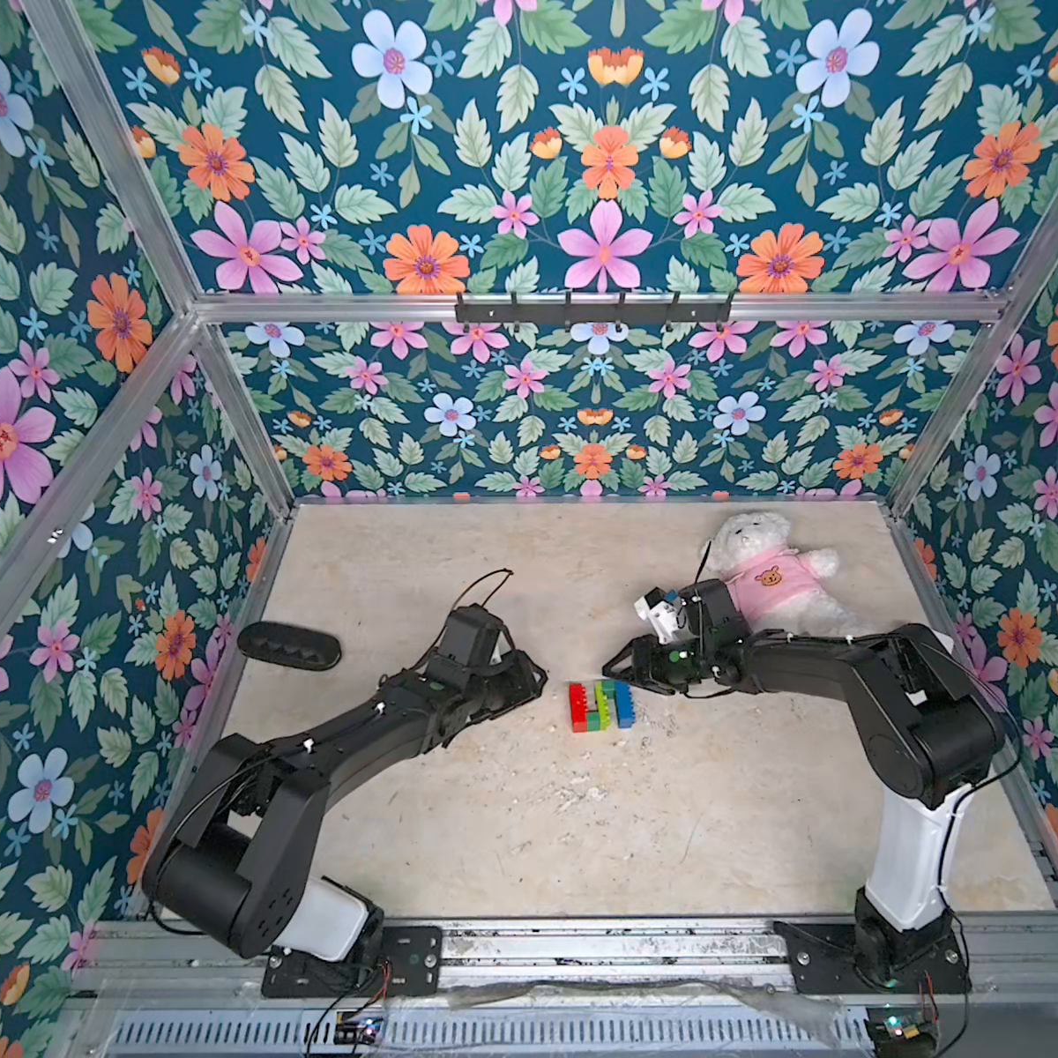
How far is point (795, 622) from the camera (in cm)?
98.5
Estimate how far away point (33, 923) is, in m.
0.69
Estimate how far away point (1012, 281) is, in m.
0.92
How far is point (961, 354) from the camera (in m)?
1.03
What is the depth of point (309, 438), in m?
1.15
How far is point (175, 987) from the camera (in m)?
0.74
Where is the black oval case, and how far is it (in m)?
(274, 643), 0.988 m
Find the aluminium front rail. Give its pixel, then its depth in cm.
(197, 990), 73.9 cm
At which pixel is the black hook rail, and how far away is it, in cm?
(620, 313), 93.6 cm
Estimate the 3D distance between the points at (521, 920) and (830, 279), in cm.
96.1
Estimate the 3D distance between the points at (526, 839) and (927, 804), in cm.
49.0
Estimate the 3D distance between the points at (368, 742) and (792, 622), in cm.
67.6
